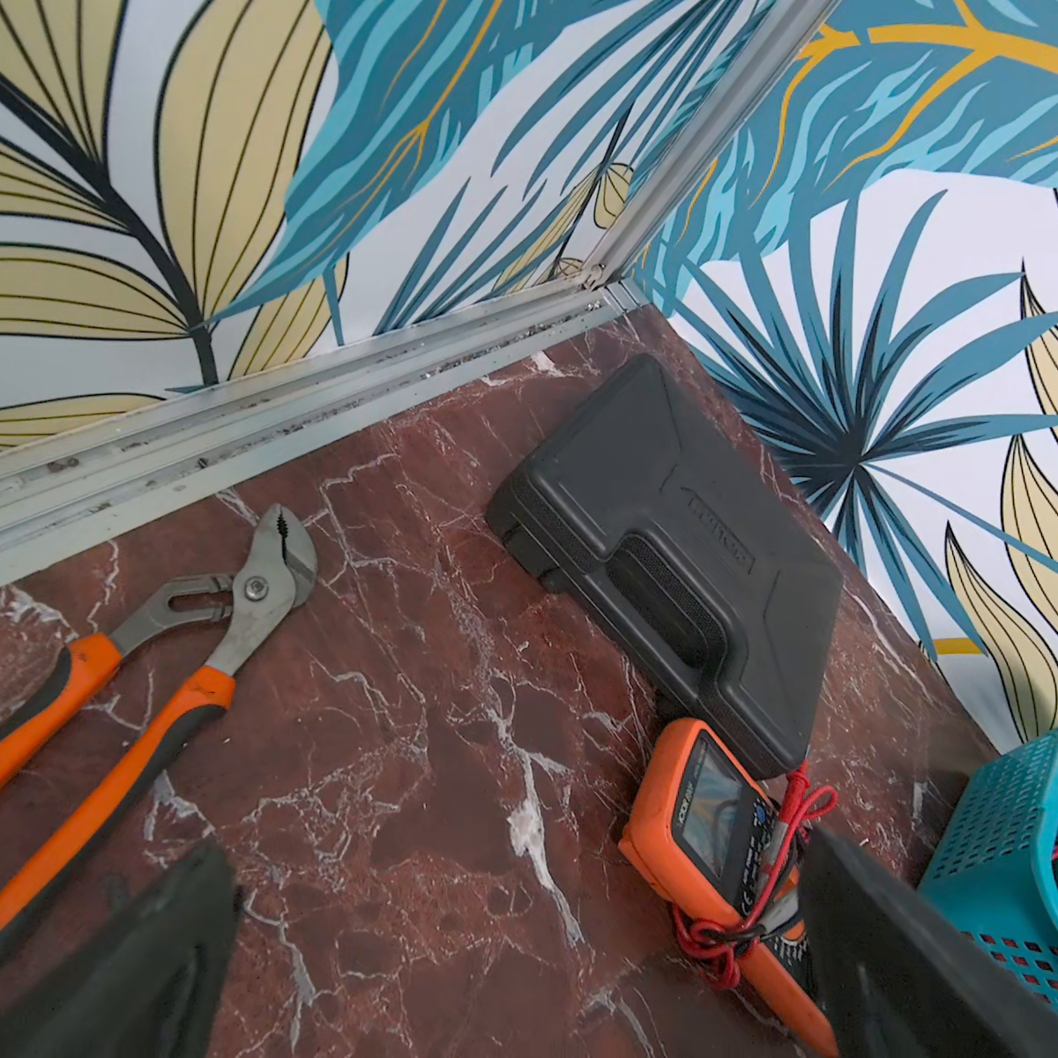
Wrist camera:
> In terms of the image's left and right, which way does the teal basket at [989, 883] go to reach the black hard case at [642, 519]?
left
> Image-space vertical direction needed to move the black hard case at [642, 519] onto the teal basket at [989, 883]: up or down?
down
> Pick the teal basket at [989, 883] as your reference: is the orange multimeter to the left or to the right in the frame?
left
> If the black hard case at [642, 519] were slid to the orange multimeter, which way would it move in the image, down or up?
down
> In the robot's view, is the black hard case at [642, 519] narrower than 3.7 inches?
no
